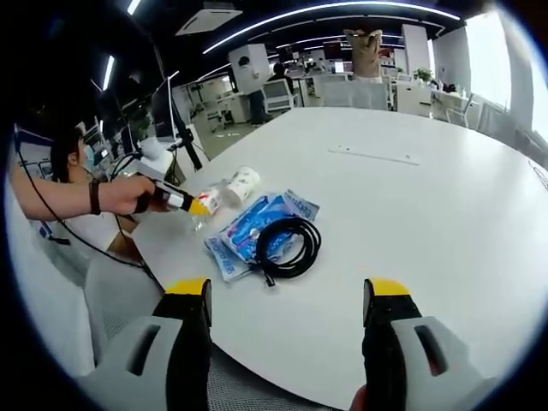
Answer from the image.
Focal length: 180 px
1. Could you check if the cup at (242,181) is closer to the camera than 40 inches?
yes
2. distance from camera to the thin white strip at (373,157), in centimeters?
48.0
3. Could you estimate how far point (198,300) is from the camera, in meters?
0.075
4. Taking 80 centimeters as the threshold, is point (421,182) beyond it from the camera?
no
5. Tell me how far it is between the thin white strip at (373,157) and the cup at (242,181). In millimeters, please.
380
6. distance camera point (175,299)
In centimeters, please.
7.3
